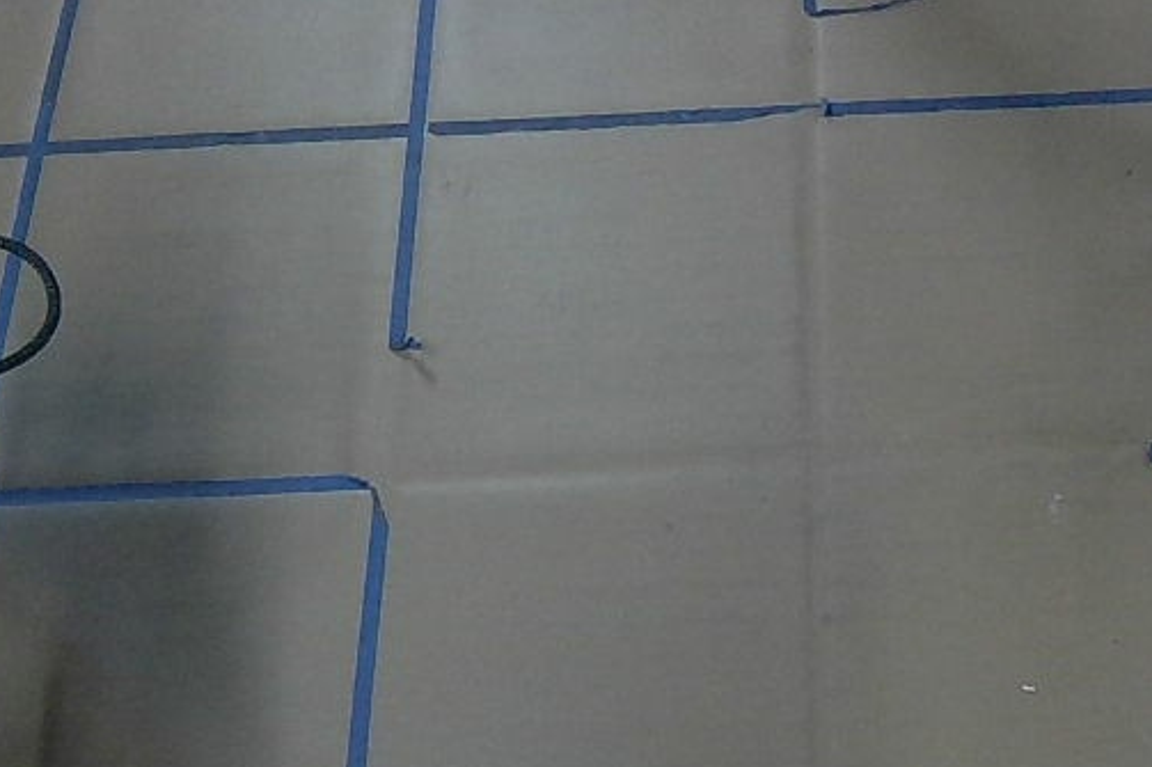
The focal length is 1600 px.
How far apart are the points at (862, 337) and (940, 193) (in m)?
0.108
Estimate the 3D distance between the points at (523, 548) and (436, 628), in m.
0.063
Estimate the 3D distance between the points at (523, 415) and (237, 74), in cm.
32.5
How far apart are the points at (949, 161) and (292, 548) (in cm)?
44.2
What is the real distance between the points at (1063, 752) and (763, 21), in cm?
49.9
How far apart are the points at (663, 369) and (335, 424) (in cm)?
18.9
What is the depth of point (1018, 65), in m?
0.990
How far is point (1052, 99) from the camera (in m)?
0.981
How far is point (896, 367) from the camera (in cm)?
90.6
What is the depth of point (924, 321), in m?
0.917
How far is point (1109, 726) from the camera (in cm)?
81.9
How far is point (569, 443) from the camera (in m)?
0.900
